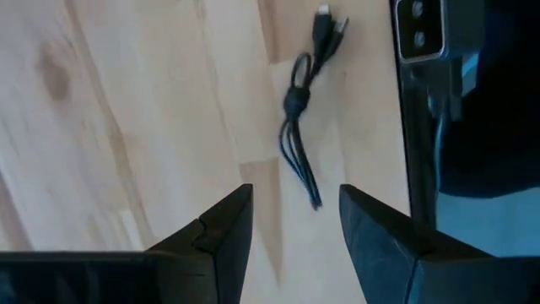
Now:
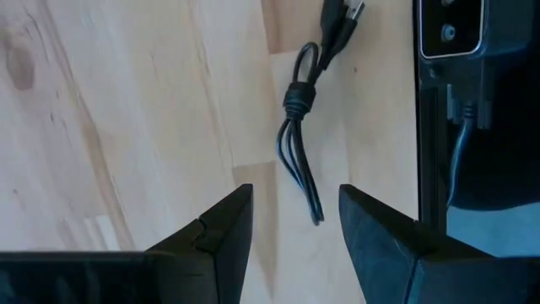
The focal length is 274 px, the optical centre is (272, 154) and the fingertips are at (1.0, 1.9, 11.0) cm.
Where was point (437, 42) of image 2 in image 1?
[411, 48]
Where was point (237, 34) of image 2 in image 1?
[241, 47]
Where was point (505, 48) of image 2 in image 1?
[465, 51]
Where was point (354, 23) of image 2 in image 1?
[341, 35]
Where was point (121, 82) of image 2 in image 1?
[142, 91]
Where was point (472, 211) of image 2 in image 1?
[462, 198]
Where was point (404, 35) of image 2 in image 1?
[385, 43]
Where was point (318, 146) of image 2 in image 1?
[316, 143]
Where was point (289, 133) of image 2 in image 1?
[289, 132]
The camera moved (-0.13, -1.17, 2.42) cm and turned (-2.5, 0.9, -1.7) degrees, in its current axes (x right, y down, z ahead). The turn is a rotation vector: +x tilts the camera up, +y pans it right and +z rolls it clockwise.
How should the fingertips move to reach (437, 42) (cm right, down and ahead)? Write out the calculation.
Same point in image 1: (411, 48)
Lens distortion: small
Corrected for the turn = (411, 48) rotated by (2.5, -0.9, 1.7) degrees = (411, 39)
Parallax in x = 411 - 437 = -26 px
Pixels from centre = 411 - 272 = 139 px
Depth = (focal length * move right - pixels from centre * move ahead) / parallax = (274 * (-0.13) - 139 * 2.42) / (-26) = (-35.62 - 336.38) / (-26) = -372 / (-26) = 14.3 cm
Right of the camera ~ 8.8 cm
Down from the camera ~ -5.9 cm
From the fingertips = (right, down, depth) - fingertips = (8.8, -5.9, 14.3) - (1.0, 1.9, 11.0) = (7.8, -7.8, 3.3) cm
Between the fingers? no
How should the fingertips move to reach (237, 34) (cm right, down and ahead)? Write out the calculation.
Same point in image 1: (241, 47)
Lens distortion: small
Corrected for the turn = (241, 47) rotated by (2.5, -0.9, 1.7) degrees = (239, 32)
Parallax in x = 239 - 237 = 2 px, too small to triangulate
Depth ~ 16.8 cm
Right of the camera = (x - centre x) * depth / focal length = (237 - 272) * 16.8 / 274 = -2.1 cm
Down from the camera = (y - centre y) * depth / focal length = (34 - 154) * 16.8 / 274 = -7.4 cm
From the fingertips = (right, down, depth) - fingertips = (-2.1, -7.4, 16.8) - (1.0, 1.9, 11.0) = (-3.1, -9.3, 5.8) cm
Between the fingers? no
